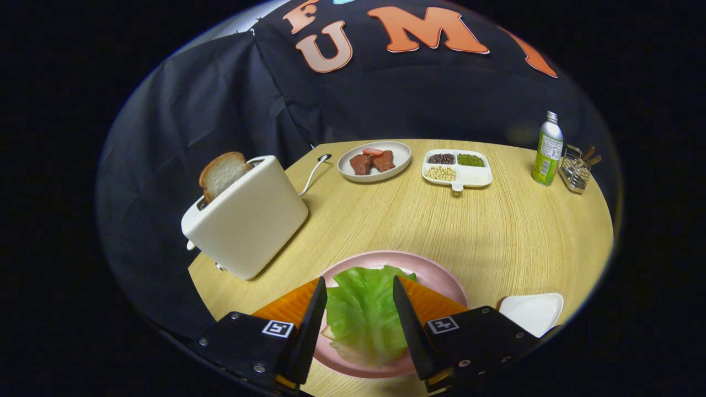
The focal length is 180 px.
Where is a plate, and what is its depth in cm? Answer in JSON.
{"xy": [400, 149], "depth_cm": 48.4}
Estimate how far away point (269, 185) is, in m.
0.28
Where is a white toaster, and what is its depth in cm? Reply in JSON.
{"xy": [241, 226], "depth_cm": 24.2}
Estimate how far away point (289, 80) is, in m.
0.72
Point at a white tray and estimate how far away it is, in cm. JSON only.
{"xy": [474, 177], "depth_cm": 30.8}
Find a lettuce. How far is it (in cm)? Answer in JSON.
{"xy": [349, 315], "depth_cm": 16.4}
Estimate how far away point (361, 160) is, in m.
0.47
